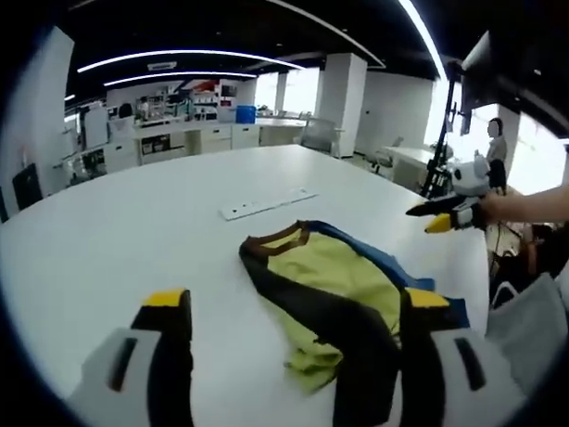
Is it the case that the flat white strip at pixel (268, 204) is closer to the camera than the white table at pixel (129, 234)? no
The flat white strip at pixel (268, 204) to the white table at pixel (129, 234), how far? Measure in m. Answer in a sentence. Measured in 3D, the distance from the flat white strip at pixel (268, 204) to the white table at pixel (129, 234) is 0.358 metres.
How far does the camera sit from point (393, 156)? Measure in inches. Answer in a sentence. Point (393, 156) lies at roughly 80.5 inches from the camera.
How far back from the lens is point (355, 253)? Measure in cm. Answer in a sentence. Point (355, 253) lies at roughly 33.6 centimetres from the camera.
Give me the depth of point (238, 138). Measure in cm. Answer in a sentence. The camera sees point (238, 138) at a depth of 224.0 centimetres.
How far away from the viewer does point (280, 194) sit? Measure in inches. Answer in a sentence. The camera sees point (280, 194) at a depth of 22.2 inches.
